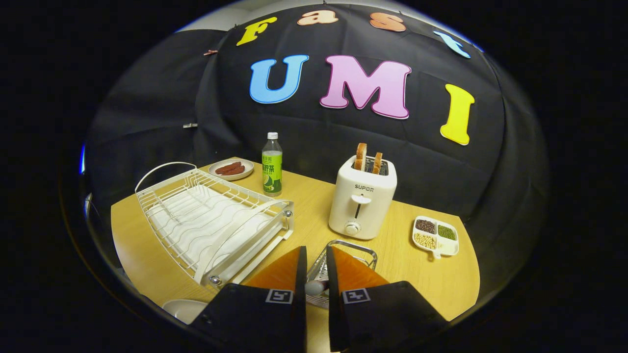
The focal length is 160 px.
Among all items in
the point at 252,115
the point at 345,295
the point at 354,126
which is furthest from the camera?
the point at 252,115

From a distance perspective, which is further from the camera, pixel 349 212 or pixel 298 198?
pixel 298 198

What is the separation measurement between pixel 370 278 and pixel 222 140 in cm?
98.4

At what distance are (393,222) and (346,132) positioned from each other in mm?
409

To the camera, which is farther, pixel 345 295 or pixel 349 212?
pixel 349 212

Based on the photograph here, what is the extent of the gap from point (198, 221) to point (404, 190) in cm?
73.2

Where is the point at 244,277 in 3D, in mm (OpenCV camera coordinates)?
(-124, 181, 203)

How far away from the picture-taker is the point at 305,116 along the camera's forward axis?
1.981 feet

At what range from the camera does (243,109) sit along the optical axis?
67.0 cm

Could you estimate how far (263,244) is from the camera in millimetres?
283

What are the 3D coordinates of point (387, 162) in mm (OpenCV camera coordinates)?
(193, -66, 418)

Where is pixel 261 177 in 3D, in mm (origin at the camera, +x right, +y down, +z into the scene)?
(-223, -26, 600)

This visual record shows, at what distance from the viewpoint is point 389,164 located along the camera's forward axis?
1.309 ft

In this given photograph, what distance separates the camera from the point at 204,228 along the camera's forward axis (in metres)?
0.286

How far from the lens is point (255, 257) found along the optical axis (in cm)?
25.8

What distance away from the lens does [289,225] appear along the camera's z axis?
34.6 cm

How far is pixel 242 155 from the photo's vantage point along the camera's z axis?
0.794 m

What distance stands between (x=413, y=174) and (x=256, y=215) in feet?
1.960

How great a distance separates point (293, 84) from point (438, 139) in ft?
2.152

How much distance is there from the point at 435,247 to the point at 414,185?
1.212ft

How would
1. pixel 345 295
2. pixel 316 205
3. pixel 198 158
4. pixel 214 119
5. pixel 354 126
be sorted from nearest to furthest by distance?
pixel 345 295 < pixel 316 205 < pixel 354 126 < pixel 214 119 < pixel 198 158

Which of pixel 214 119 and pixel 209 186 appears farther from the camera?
pixel 214 119

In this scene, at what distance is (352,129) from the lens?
1.892 feet
